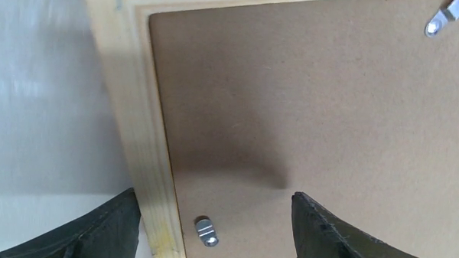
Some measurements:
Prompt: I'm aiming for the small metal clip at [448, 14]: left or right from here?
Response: right

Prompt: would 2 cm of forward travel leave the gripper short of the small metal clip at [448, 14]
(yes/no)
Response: yes

